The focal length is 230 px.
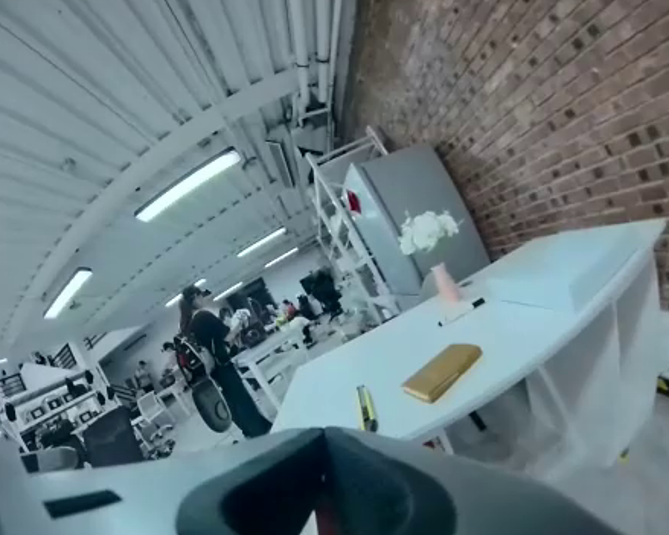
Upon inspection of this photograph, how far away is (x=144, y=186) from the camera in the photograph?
2.051 m

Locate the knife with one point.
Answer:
(363, 407)

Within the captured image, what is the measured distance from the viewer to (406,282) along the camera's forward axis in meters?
1.409

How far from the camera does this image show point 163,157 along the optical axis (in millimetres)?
1781

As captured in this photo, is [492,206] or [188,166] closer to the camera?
[492,206]

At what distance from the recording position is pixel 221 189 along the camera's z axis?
3102 millimetres

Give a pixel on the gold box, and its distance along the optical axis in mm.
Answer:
(442, 374), 344 mm

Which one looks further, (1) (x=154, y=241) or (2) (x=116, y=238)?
(1) (x=154, y=241)

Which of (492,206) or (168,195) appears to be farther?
(168,195)

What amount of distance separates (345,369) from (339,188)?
1.587m

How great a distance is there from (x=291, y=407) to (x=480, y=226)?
1497 millimetres

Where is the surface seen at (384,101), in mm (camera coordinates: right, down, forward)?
(383, -1288, 1630)

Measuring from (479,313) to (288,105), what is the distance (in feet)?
9.174

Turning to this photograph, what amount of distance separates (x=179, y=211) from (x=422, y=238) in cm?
337.2

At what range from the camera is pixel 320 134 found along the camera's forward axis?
8.466 feet

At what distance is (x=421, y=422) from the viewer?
0.275m

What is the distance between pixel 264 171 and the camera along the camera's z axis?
3315 millimetres

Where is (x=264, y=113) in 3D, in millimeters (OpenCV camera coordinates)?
(-730, -1689, 2292)

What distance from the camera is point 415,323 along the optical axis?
0.696 meters
